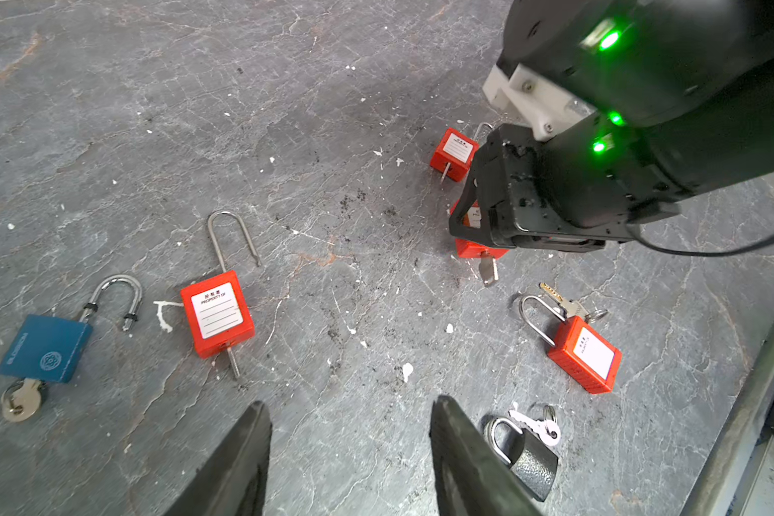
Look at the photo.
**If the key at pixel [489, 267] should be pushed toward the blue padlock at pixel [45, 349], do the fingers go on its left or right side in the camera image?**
right

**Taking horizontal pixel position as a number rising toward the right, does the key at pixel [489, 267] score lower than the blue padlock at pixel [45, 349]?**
no

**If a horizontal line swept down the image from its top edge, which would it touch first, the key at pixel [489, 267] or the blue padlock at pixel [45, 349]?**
the key

